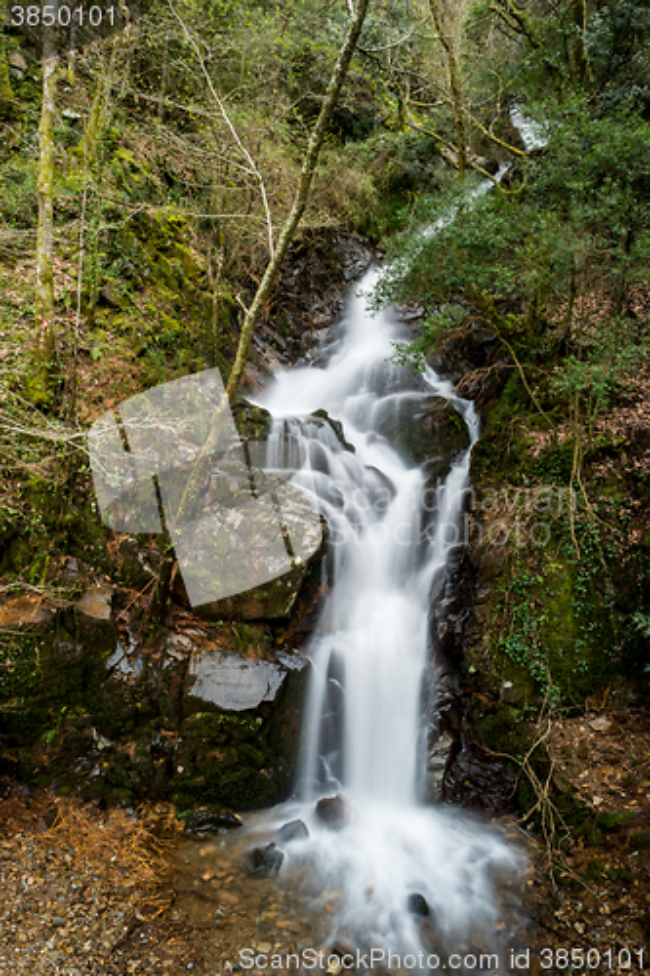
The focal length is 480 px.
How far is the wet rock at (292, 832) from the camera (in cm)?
542.4
